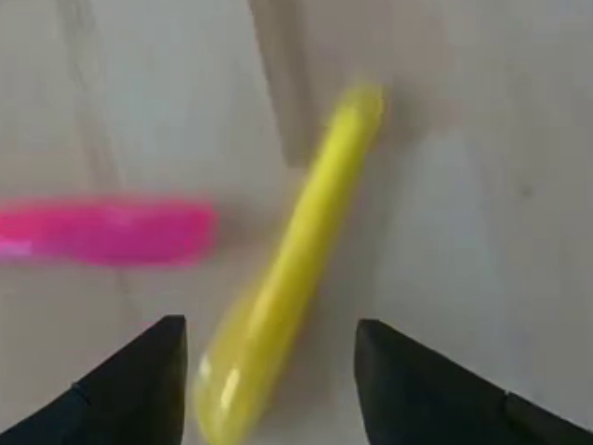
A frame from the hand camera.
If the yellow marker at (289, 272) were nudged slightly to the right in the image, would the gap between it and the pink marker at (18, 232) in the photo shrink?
no
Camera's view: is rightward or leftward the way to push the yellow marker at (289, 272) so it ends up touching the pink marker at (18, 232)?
leftward
